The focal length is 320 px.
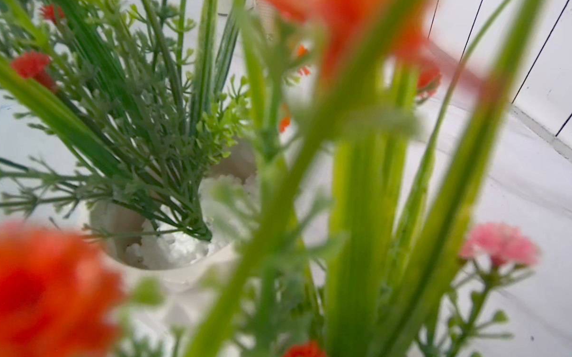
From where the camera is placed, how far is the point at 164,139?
0.409 ft

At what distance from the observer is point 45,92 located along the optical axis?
0.109 m

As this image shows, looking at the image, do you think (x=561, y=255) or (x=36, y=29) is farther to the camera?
(x=561, y=255)

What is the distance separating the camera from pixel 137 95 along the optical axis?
118 millimetres

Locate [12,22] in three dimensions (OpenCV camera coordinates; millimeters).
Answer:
(-81, -43, 111)

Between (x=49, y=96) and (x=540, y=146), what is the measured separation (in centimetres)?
32.0

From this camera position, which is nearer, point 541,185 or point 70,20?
point 70,20

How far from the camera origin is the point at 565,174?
229 millimetres

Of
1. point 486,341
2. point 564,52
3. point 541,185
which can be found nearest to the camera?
point 486,341

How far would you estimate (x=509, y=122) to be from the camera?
272 millimetres

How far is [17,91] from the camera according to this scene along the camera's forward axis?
0.350 ft

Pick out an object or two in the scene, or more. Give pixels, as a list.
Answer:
- pink-flowered pot (353, 272)

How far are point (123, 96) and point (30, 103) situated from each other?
0.081 feet

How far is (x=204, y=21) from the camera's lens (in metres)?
0.127

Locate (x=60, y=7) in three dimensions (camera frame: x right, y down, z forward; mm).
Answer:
(-65, -46, 107)

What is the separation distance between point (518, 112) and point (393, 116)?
1.100 feet

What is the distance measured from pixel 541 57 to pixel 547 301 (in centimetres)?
20.6

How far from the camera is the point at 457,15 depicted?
1.100 ft
